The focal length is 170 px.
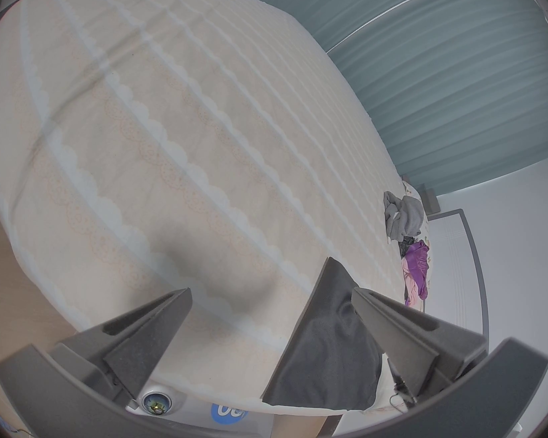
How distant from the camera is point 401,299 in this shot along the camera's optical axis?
1.708 ft

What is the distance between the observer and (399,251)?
605 millimetres

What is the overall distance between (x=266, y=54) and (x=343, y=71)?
1268mm

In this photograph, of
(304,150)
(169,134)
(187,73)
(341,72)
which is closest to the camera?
(169,134)

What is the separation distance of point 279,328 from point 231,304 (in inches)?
2.58

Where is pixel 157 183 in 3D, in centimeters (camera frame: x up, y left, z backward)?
(2.8, 9.4, -12.1)

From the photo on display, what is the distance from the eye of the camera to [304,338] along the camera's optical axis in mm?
178

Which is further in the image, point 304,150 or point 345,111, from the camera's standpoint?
point 345,111

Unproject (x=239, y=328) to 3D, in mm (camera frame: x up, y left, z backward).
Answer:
(-101, 31, -141)

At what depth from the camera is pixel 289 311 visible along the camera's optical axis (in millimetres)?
183

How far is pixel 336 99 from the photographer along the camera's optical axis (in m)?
0.510

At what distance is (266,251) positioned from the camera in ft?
0.594

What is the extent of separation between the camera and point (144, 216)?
11.1 centimetres

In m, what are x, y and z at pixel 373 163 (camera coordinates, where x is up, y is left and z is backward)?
(0.214, -0.388, -0.597)

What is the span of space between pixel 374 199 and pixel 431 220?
1.322 metres

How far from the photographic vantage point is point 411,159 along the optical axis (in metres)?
1.282

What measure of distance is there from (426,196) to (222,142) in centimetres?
194.7

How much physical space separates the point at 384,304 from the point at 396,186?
1.081 m

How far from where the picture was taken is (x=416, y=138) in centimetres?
113.2

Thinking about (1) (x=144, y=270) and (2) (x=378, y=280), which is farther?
(2) (x=378, y=280)

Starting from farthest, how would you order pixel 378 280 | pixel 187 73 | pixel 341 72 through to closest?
pixel 341 72 > pixel 378 280 > pixel 187 73

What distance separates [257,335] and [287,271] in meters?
0.077
